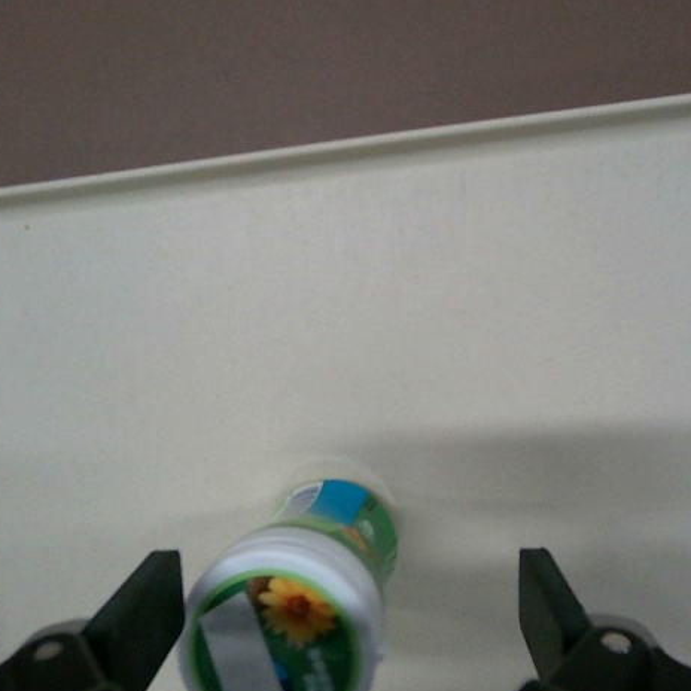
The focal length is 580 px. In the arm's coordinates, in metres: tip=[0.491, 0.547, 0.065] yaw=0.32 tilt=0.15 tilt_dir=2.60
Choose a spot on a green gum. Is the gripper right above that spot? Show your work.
Green gum: at (297, 609)
Spot straight below the gripper: (354, 551)
Error right in the image ≈ -0.014 m
Error up in the image ≈ -0.012 m
Image right, in the arm's axes = (cos(yaw), sin(yaw)) = (cos(0.32), sin(0.32)) = (0.949, 0.315)
Image up, in the arm's axes = (-sin(yaw), cos(yaw)) = (-0.315, 0.949)
Move = error right * image right + error up * image up = -0.014 * (0.949, 0.315) + (-0.012) * (-0.315, 0.949) = (-0.010, -0.016) m
New position = tip + move = (0.491, 0.547) + (-0.010, -0.016) = (0.481, 0.531) m
Length of the move = sqrt((-0.010)^2 + (-0.016)^2) = 0.019 m
Lined up (within 0.02 m)? 0.019 < 0.02, so yes
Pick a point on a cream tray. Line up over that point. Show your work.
Cream tray: at (577, 297)
Spot straight below the gripper: (354, 551)
Error right in the image ≈ 0.076 m
Error up in the image ≈ 0.073 m
Image right, in the arm's axes = (cos(yaw), sin(yaw)) = (cos(0.32), sin(0.32)) = (0.949, 0.315)
Image up, in the arm's axes = (-sin(yaw), cos(yaw)) = (-0.315, 0.949)
Move = error right * image right + error up * image up = 0.076 * (0.949, 0.315) + 0.073 * (-0.315, 0.949) = (0.049, 0.093) m
New position = tip + move = (0.491, 0.547) + (0.049, 0.093) = (0.540, 0.640) m
Length of the move = sqrt(0.049^2 + 0.093^2) = 0.105 m
Lined up to begin with (within 0.02 m)? 0.105 >= 0.02, so no
